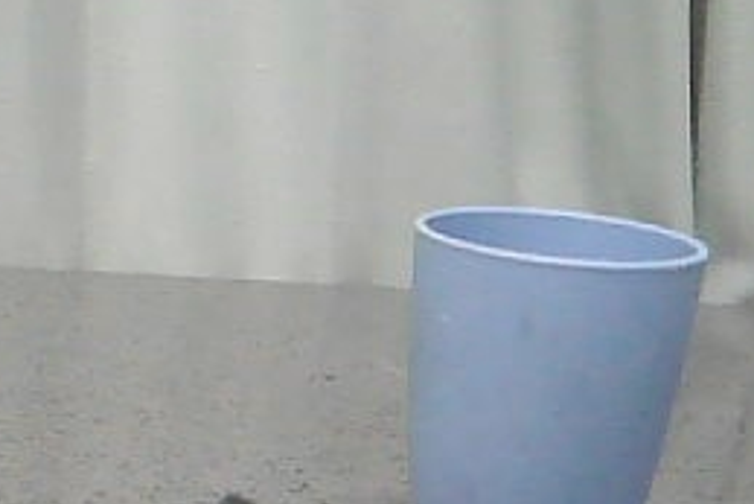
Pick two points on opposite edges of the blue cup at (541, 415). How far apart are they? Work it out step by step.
Physical size ≈ 6.7 cm
Edge pixels: (413, 400), (664, 431)
Size in pixels = √((664 - 413)² + (431 - 400)²) = 253 px
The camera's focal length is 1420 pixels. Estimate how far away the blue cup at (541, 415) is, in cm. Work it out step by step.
Depth = focal length × physical size / size in pixels = 1420 × 6.7 / 253 = 37.6 cm
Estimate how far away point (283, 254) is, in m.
0.807
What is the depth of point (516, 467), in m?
0.381
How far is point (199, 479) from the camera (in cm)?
49.8
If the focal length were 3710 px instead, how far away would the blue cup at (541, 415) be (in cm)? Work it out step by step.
Depth = focal length × physical size / size in pixels = 3710 × 6.7 / 253 = 98.2 cm
